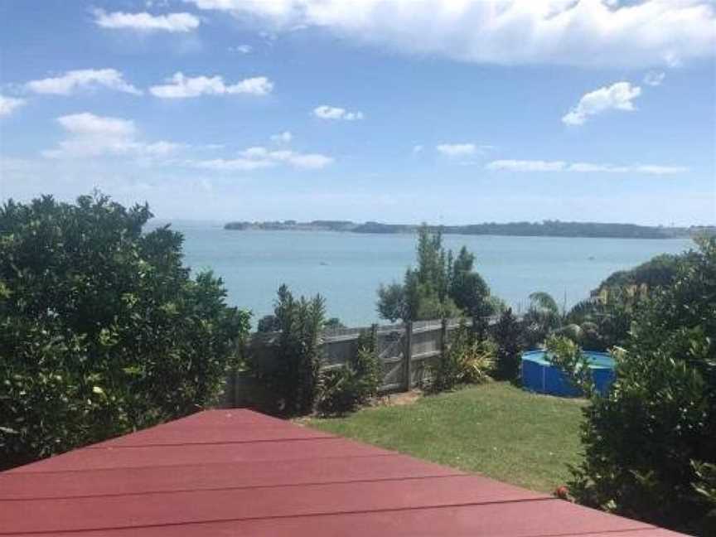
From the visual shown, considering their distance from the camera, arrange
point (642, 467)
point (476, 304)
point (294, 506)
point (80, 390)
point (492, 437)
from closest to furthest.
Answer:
1. point (294, 506)
2. point (642, 467)
3. point (80, 390)
4. point (492, 437)
5. point (476, 304)

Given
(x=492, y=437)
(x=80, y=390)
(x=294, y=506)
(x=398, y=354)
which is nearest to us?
(x=294, y=506)

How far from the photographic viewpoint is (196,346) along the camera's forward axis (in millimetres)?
6891

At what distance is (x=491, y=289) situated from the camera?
1827 cm

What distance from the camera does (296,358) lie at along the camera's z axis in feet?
37.8

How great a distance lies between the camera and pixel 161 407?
6.69 meters

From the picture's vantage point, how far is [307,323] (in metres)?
11.6

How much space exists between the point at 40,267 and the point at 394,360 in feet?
26.6

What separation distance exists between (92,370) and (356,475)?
425 cm

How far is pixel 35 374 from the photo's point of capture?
566cm

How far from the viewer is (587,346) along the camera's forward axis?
1683 centimetres

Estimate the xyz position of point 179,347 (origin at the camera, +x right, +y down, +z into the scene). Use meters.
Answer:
(-1.52, 0.68, 6.67)

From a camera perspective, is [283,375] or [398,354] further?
[398,354]

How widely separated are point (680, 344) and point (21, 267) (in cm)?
497

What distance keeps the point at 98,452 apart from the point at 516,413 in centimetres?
966

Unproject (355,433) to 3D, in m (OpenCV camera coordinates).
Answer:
(-0.03, 2.13, 10.05)

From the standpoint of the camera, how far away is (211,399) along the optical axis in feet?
24.0

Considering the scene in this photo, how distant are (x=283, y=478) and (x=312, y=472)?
11 centimetres

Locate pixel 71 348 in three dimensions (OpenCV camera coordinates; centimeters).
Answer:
(-219, 61, 599)

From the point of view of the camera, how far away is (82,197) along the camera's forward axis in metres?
7.06

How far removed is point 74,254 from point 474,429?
5.90 m
